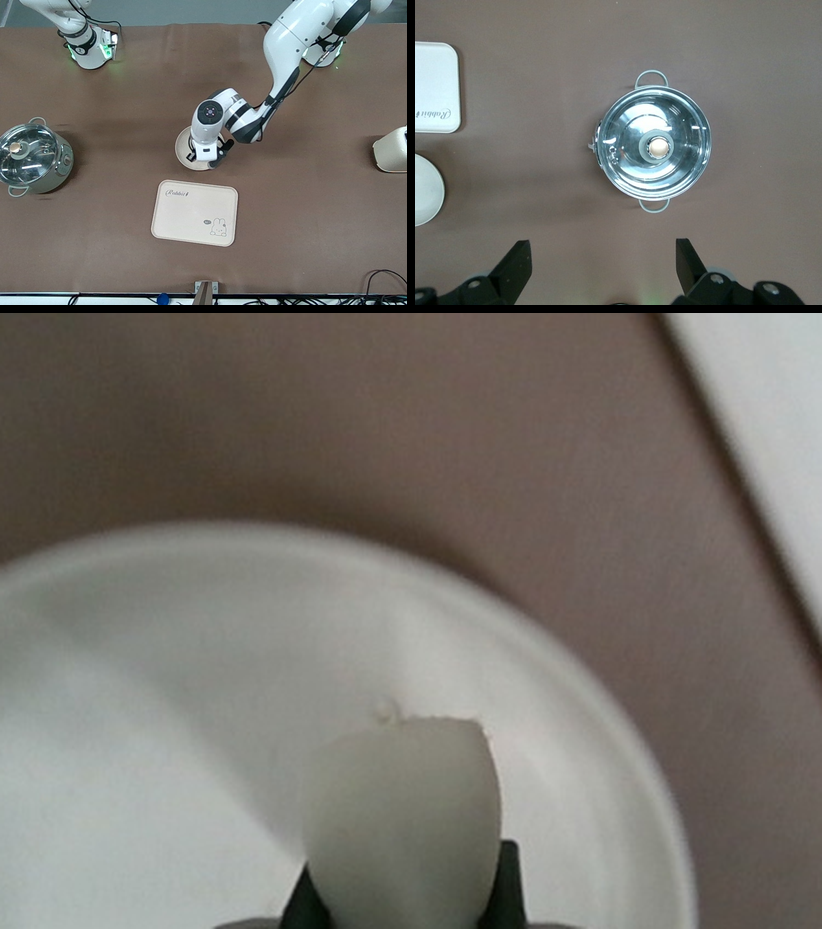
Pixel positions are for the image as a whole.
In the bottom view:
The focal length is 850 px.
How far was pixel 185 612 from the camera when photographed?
0.577 feet

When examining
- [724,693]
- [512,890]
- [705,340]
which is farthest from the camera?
[724,693]

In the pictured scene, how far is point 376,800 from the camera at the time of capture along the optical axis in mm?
132

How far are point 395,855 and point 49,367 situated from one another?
0.397 feet

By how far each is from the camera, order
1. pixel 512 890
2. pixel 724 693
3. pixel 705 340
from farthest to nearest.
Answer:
pixel 724 693 > pixel 705 340 > pixel 512 890

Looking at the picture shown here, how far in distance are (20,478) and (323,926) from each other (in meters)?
0.114

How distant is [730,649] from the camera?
19.0 centimetres

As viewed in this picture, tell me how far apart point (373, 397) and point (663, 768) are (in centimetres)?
10.8

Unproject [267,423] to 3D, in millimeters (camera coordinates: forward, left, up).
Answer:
(178, 29, 41)

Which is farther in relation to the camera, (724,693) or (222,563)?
(724,693)

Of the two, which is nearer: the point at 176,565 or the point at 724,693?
the point at 176,565

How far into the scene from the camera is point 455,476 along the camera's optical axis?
0.180 m

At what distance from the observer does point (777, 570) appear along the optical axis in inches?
7.26

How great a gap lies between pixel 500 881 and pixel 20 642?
10.6 cm

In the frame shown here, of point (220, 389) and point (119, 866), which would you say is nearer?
point (220, 389)

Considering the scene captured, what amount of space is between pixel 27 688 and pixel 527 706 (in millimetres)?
105

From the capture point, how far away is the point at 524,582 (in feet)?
0.612

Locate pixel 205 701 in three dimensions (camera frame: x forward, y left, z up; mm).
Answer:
(187, 44, -17)

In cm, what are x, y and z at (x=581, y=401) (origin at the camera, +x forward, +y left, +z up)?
(17.5, -3.6, 4.6)

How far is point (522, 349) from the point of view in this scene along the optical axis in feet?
0.565

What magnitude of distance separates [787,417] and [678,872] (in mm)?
102

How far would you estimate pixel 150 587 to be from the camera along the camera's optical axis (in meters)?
0.172

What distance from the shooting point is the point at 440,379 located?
0.572 ft
